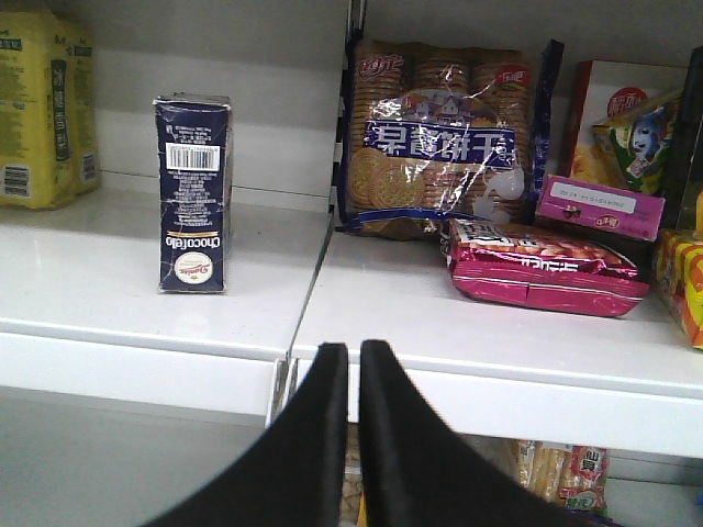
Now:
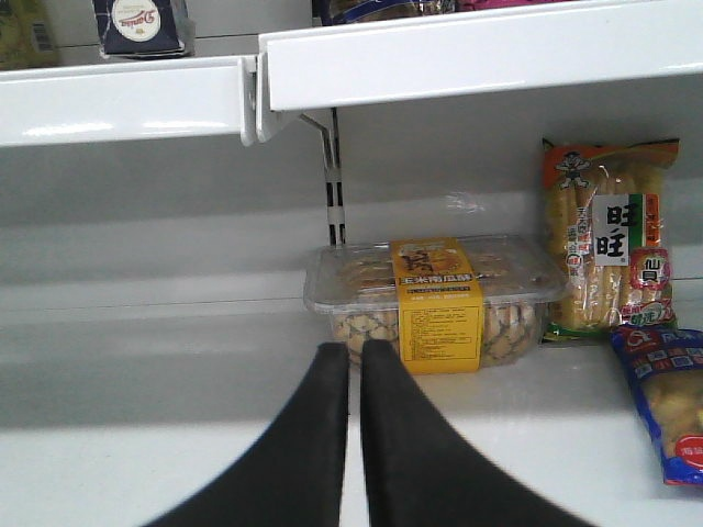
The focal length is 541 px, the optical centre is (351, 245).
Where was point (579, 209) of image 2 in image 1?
hidden
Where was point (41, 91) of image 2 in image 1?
[113, 354]
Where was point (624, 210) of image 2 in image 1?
hidden
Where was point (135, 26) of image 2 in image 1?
[191, 273]
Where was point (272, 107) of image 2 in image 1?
hidden
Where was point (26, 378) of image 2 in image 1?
[12, 466]
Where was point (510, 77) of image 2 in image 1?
[478, 424]
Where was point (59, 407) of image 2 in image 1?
[41, 508]
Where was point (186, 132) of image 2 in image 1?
[223, 406]
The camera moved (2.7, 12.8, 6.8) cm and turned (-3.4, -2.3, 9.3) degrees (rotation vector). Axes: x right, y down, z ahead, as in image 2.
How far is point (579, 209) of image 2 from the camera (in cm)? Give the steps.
In image 1: hidden, so can't triangulate
Estimated depth ≈ 53.7 cm
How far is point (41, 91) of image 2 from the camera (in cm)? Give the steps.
In image 1: (113, 354)
Lens distortion: small
Without the rotation = (113, 354) rotated by (3.4, 2.3, -9.3) degrees = (159, 354)
Parallax in y = 354 - 91 = 263 px
Pixels from centre = 354 - 245 = 109 px
Depth = (focal length · move down - pixels from centre · move ahead) / parallax = (541 · 12.8 - 109 · 6.8) / 263 = (6924.8 - 741.2) / 263 = 6183.6 / 263 = 23.5 cm
